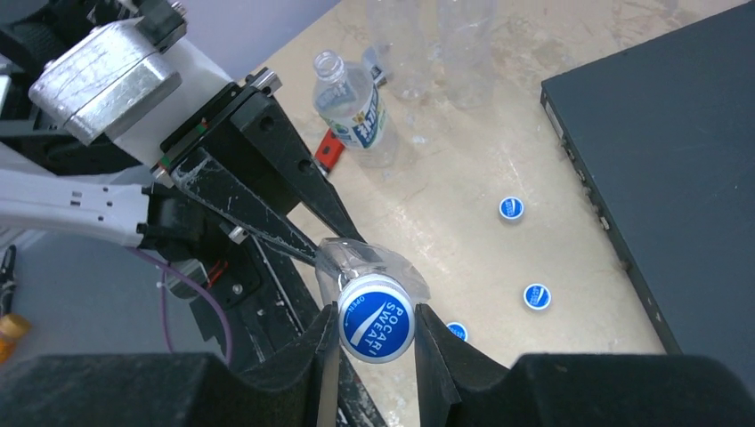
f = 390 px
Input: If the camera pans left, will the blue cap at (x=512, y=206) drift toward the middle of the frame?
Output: no
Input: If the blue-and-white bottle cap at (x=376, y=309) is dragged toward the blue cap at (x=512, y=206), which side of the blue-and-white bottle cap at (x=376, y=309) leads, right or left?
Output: right
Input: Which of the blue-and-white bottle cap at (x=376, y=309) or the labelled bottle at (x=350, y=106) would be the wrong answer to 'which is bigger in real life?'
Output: the blue-and-white bottle cap
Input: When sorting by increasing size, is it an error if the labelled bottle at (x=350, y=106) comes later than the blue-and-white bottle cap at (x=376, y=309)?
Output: no
